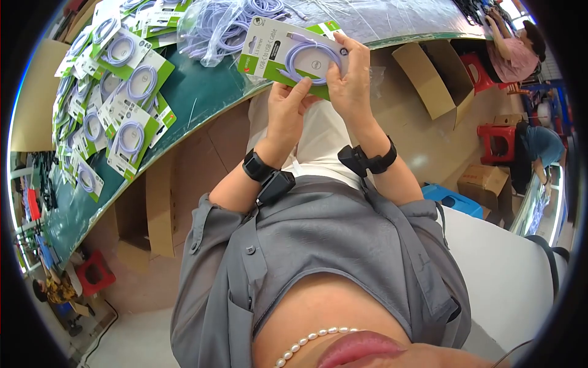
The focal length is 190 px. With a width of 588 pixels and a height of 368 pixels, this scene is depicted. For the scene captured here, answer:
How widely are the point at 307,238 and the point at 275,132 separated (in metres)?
0.160

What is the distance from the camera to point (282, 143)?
0.964 feet

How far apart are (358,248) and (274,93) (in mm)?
253

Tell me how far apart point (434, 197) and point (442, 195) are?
9.5 cm

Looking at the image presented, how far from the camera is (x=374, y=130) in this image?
254 mm

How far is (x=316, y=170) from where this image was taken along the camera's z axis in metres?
0.452

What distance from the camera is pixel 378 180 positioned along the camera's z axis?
1.050 feet

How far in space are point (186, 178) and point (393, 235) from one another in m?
1.109

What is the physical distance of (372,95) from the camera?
3.268 ft

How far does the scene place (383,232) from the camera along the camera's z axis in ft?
0.670

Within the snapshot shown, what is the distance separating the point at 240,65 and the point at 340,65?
157 millimetres

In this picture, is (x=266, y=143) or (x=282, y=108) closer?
(x=282, y=108)

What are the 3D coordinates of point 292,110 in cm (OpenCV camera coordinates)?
(0.0, -10.3, 26.5)

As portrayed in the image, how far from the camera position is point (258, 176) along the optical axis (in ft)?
1.005

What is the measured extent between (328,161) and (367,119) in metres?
0.276

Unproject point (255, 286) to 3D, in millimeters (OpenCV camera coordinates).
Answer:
(-38, 108, 165)

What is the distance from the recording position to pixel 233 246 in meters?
0.223

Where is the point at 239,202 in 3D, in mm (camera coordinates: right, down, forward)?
(-97, 41, 335)

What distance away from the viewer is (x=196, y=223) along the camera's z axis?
0.269 meters
